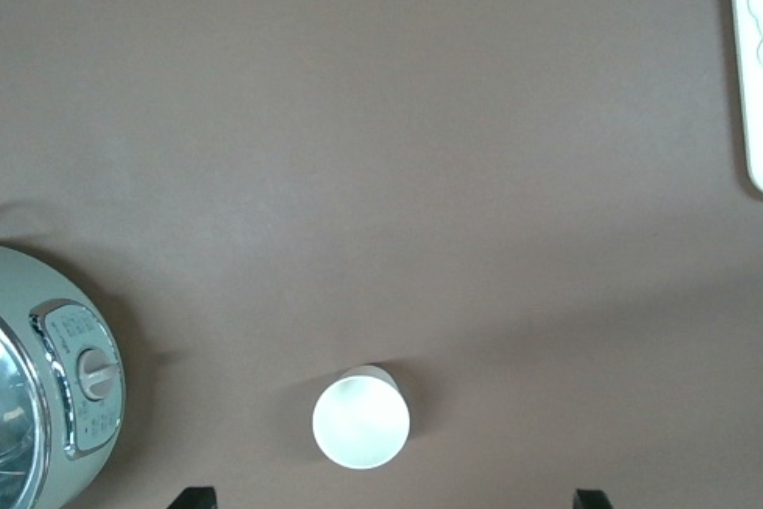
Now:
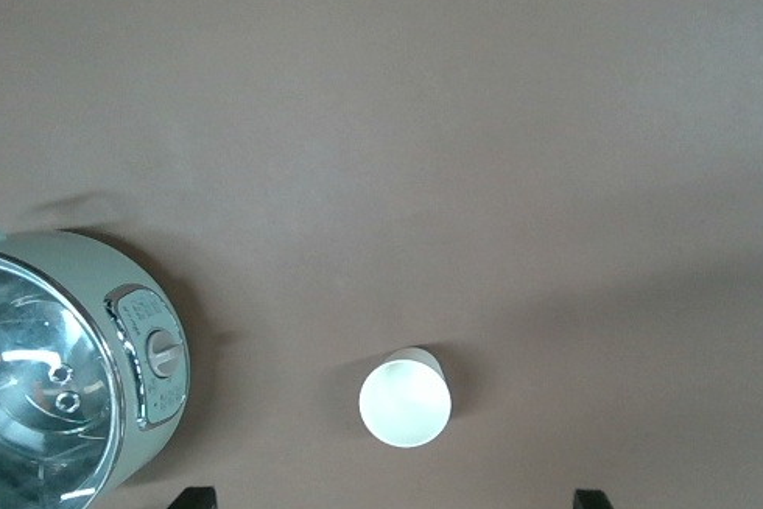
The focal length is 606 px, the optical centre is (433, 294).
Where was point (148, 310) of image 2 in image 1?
[80, 327]
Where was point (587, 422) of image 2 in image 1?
[546, 439]
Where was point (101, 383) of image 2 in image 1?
[22, 410]
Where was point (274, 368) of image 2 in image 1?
[219, 389]
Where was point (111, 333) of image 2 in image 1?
[37, 352]
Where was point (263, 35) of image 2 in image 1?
[210, 39]
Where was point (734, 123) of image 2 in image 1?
[682, 139]
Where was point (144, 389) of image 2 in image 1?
[73, 414]
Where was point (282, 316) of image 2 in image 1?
[228, 334]
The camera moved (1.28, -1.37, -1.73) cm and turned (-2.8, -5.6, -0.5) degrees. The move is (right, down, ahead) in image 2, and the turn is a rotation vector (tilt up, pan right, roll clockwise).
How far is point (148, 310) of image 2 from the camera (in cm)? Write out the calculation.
Match in image 1: (80, 327)
Lens distortion: small
Corrected for the turn = (80, 327) rotated by (2.8, 5.6, 0.5) degrees = (156, 294)
Disparity in y = 294 - 310 = -16 px
Pixels from centre = 294 - 294 = 0 px
Depth = (focal length · move down - pixels from centre · move ahead) / disparity = (606 · (-1.37) - 0 · (-1.73)) / (-16) = (-830.22 - 0) / (-16) = -830.22 / (-16) = 51.9 cm
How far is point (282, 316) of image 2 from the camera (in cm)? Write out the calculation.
Match in image 1: (228, 334)
Lens distortion: small
Corrected for the turn = (228, 334) rotated by (2.8, 5.6, 0.5) degrees = (292, 302)
Disparity in y = 302 - 316 = -14 px
Pixels from centre = 302 - 294 = 8 px
Depth = (focal length · move down - pixels from centre · move ahead) / disparity = (606 · (-1.37) - 8 · (-1.73)) / (-14) = (-830.22 - (-13.84)) / (-14) = -816.38 / (-14) = 58.3 cm
